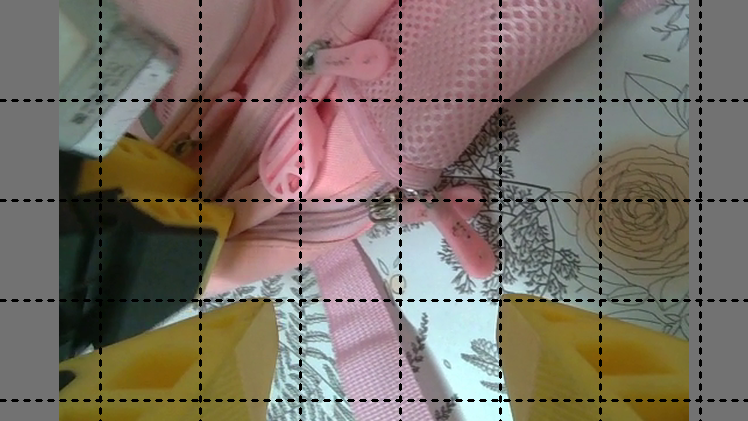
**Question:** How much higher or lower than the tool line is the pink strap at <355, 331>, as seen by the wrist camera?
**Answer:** down: 72 mm

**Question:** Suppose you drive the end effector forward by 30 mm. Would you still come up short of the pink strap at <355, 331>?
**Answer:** yes

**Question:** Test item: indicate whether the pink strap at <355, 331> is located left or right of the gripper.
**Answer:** left

